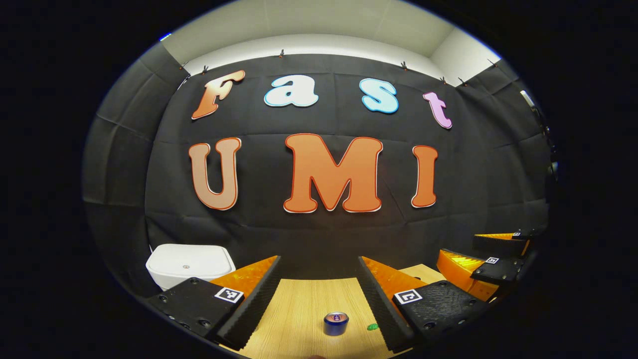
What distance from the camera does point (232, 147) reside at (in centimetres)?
51.4

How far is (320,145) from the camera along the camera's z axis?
551mm

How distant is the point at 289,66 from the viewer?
0.602m

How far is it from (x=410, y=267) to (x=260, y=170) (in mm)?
862

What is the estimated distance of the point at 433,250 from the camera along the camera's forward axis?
595mm

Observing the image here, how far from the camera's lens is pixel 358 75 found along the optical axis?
59.5cm

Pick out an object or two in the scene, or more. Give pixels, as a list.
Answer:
- upright pop can [336, 323]
- closed bin [189, 264]
- desk [299, 309]

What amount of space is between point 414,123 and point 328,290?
93.9cm

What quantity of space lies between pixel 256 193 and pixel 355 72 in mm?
780

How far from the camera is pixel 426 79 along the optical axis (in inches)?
22.96

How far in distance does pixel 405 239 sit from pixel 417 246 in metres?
0.100

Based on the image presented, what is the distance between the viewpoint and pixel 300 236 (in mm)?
569

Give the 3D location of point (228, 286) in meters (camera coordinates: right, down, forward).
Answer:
(-0.057, 0.076, 0.069)

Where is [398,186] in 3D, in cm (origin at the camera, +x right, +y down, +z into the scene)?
(31.4, 2.0, 56.6)

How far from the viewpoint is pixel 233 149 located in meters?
0.515
